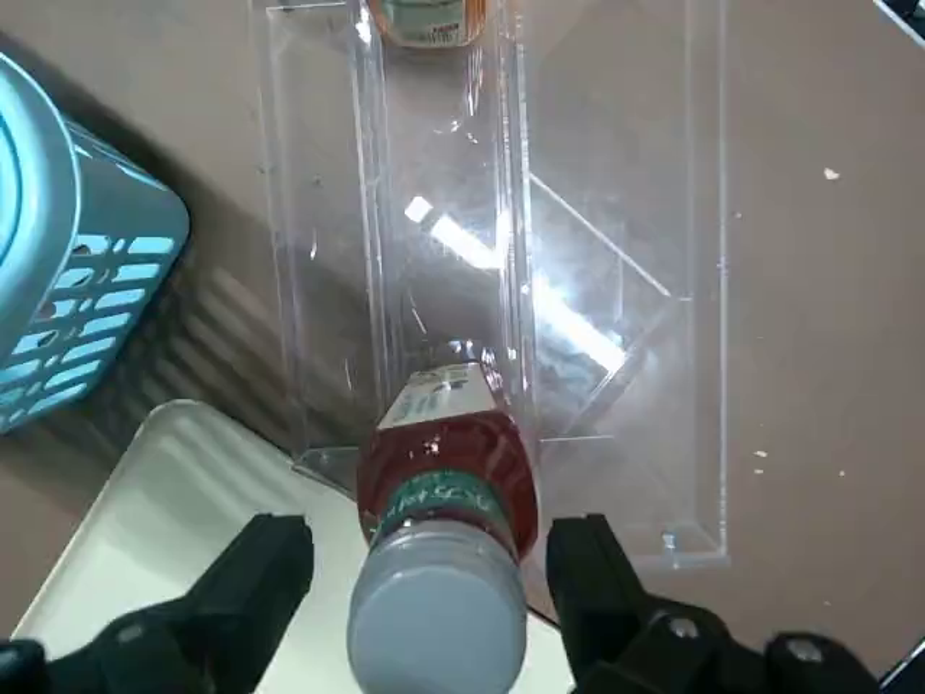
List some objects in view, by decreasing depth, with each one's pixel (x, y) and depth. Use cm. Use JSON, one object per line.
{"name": "white tray", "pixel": [191, 476], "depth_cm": 40.0}
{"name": "clear plastic container", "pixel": [542, 195], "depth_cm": 37.9}
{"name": "blue plastic basket", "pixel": [87, 234], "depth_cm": 25.8}
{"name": "red bottle", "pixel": [448, 447], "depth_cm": 17.8}

